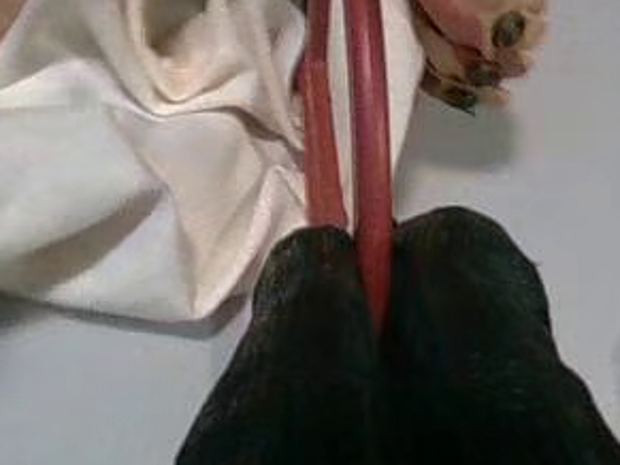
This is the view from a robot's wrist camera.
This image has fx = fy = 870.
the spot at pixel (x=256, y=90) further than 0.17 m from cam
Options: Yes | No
Yes
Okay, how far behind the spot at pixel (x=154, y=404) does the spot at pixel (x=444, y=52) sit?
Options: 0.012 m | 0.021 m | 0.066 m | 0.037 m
0.037 m
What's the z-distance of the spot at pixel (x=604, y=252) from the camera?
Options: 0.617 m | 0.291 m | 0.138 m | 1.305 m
0.291 m
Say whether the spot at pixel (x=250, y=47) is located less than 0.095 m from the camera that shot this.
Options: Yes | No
No
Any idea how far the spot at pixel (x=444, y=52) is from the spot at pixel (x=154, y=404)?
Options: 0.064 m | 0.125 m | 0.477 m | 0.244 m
0.125 m
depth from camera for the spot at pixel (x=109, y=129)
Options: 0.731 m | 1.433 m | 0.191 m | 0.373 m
0.191 m
